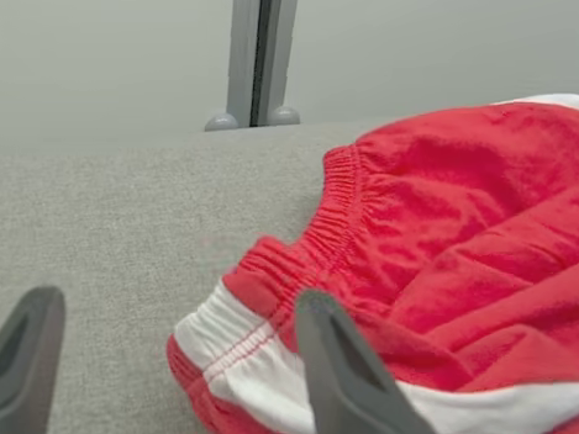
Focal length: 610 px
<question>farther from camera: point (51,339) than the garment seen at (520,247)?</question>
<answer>no</answer>
